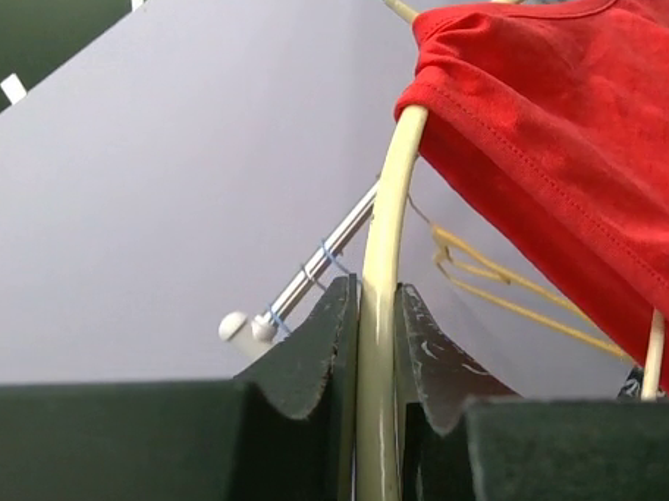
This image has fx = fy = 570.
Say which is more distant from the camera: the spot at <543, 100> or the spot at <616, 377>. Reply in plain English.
Farther: the spot at <616, 377>
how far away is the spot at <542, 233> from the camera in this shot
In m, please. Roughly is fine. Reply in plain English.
Its depth is about 0.20 m.
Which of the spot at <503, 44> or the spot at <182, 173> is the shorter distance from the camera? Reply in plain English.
The closer one is the spot at <503, 44>.
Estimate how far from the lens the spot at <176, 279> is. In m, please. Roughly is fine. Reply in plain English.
About 0.76 m from the camera.
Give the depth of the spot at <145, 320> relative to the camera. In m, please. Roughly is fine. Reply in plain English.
0.74 m or so.
